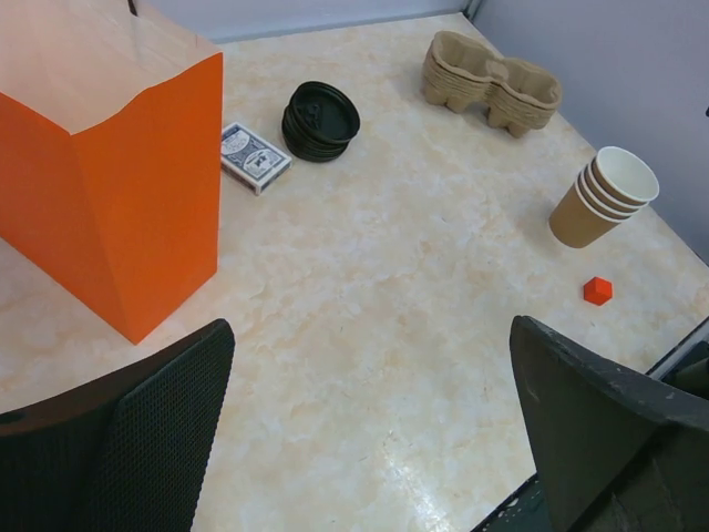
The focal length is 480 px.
[request] Give the depth of pixel [50, 300] relative to the camera.
[reply] It's 45.7 cm away.
[request] Is the black lid at [321, 120] located more distant from the camera compared to pixel [614, 436]?
[reply] yep
[request] Can you measure the takeout cup at [627, 175] to pixel [50, 300]?
[reply] It comes to 66.8 cm.
[request] What distance separates pixel [679, 287] from the black lid at [321, 120]?
[reply] Close to 57.4 cm.
[request] The glossy marbled table at [380, 311] is how far from pixel [473, 287]?
[reply] Roughly 13.2 cm.
[request] Can you measure pixel [454, 412] to pixel [614, 436]?
[reply] ~43.8 cm
[request] Which one is farther, camera-wise: pixel [679, 287] or the takeout cup at [627, 175]?
[reply] Pixel [679, 287] sits farther back.
[request] What depth does the camera see the glossy marbled table at [380, 311] at?
[reply] Approximately 54.1 cm.
